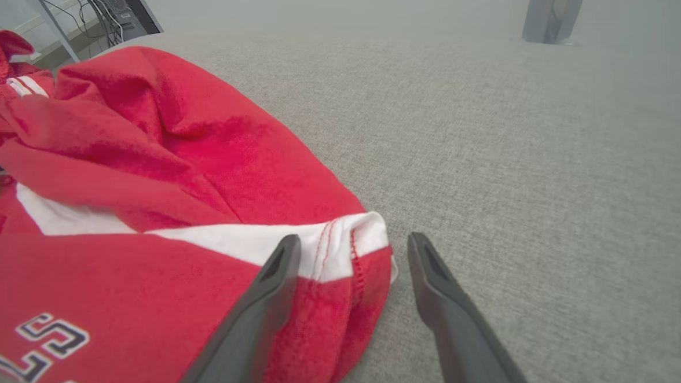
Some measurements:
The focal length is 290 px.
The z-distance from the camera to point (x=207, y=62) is 12.4in.
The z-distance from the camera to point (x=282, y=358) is 3.4in.
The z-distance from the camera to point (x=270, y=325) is 2.9in.
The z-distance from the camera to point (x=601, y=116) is 5.7in.
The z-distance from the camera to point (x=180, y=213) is 4.9in.
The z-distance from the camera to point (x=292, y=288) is 3.4in.
